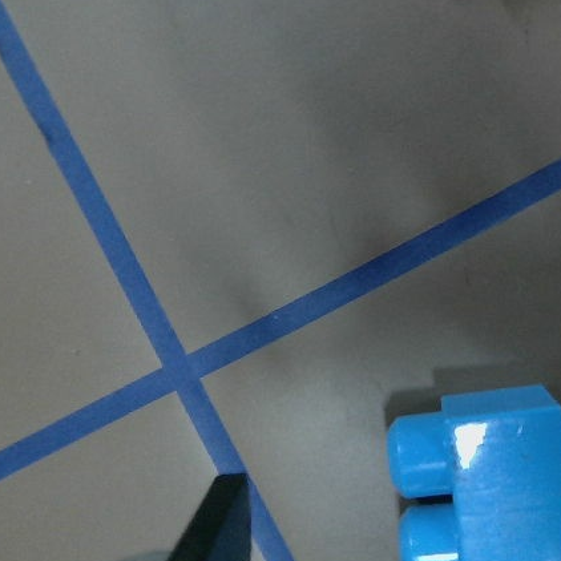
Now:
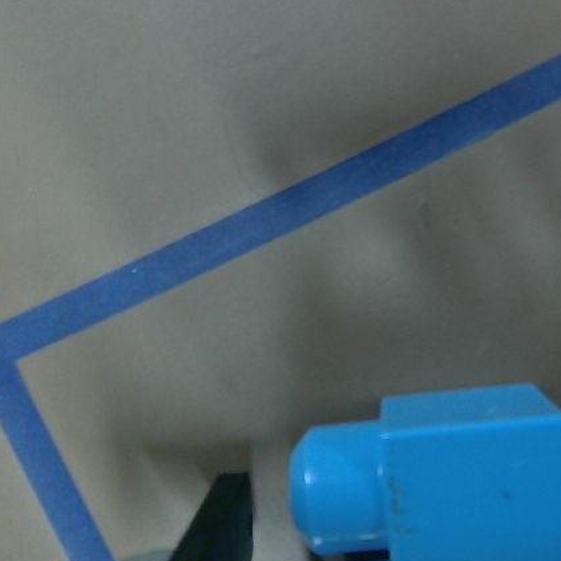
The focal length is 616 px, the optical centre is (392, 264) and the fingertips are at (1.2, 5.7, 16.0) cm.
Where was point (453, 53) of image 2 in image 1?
[481, 166]
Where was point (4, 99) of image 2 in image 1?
[189, 206]
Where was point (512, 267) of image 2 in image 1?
[525, 307]
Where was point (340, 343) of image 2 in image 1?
[412, 361]
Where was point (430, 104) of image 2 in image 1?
[466, 200]
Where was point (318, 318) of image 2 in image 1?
[395, 344]
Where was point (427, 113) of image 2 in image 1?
[464, 206]
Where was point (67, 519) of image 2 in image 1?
[236, 482]
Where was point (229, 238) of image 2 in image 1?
[336, 293]
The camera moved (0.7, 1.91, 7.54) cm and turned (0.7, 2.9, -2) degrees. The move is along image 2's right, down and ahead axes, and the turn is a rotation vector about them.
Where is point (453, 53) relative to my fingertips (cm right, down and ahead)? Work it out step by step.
Same point in image 1: (481, 166)
Lens distortion: small
Without the rotation = (481, 166) rotated by (-0.7, -2.9, 2) degrees = (452, 177)
Disparity in y = 177 − 53 = 124 px
Pixels from centre = 177 − 264 = -87 px
Depth = (focal length × move down − pixels from centre × move ahead) ÷ disparity = (616 × 1.91 − (-87) × 7.54) ÷ 124 = (1176.56 − (-655.98)) ÷ 124 = 1832.54 ÷ 124 = 14.8 cm
Right of the camera = (x − centre x) × depth ÷ focal length = (453 − 392) × 14.8 ÷ 616 = 1.5 cm
Down from the camera = (y − centre y) × depth ÷ focal length = (53 − 264) × 14.8 ÷ 616 = -5.1 cm
From the fingertips = (right, down, depth) − fingertips = (1.5, -5.1, 14.8) − (1.2, 5.7, 16.0) = (0.3, -10.8, -1.2) cm
If I closed now, would that point be between the fingertips? no
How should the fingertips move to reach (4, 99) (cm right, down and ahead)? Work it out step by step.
Same point in image 1: (189, 206)
Lens distortion: small
Without the rotation = (189, 206) rotated by (-0.7, -2.9, 2) degrees = (156, 205)
Disparity in x = 156 − 4 = 152 px
Pixels from centre = 156 − 392 = -236 px
Depth = (focal length × move right − pixels from centre × move ahead) ÷ disparity = (616 × 0.7 − (-236) × 7.54) ÷ 152 = (431.2 − (-1779.44)) ÷ 152 = 2210.64 ÷ 152 = 14.5 cm
Right of the camera = (x − centre x) × depth ÷ focal length = (4 − 392) × 14.5 ÷ 616 = -9.1 cm
Down from the camera = (y − centre y) × depth ÷ focal length = (99 − 264) × 14.5 ÷ 616 = -3.9 cm
From the fingertips = (right, down, depth) − fingertips = (-9.1, -3.9, 14.5) − (1.2, 5.7, 16.0) = (-10.3, -9.6, -1.5) cm
If I closed now, would that point be between the fingertips? no
